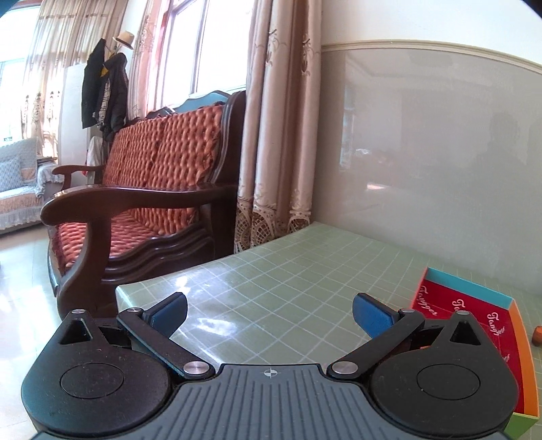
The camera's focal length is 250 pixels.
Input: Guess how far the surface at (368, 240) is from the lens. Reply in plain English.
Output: Measured from the camera, the surface at (368, 240) is 0.591 m away.
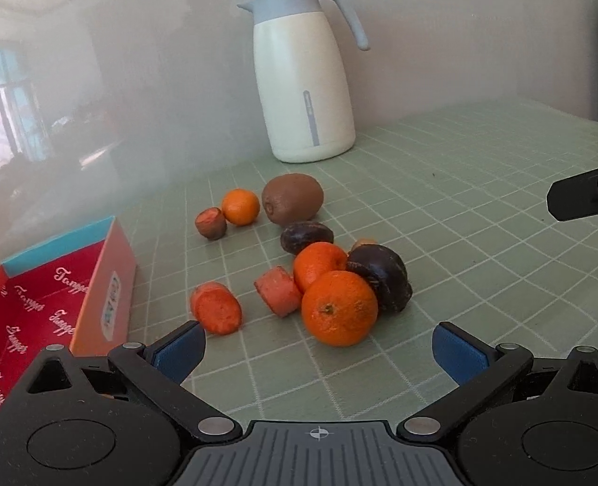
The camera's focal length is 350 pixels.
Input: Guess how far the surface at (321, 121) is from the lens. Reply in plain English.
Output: Measured from the camera, the surface at (321, 121) is 0.457 m away.
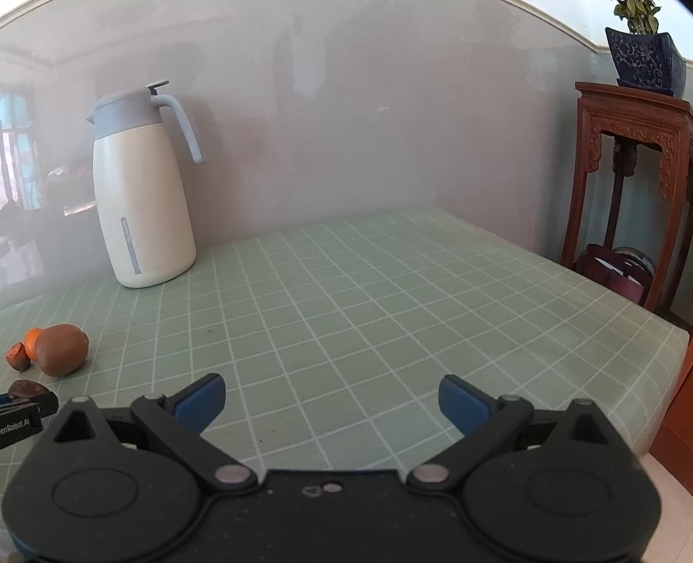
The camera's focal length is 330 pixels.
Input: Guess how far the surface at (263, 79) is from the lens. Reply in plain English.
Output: Measured from the camera, the surface at (263, 79) is 0.460 m away.
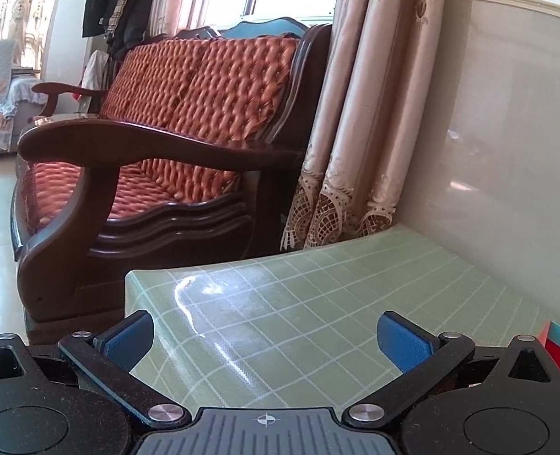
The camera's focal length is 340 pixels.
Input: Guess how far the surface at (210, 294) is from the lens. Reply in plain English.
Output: Measured from the camera, the surface at (210, 294) is 0.304 m away.
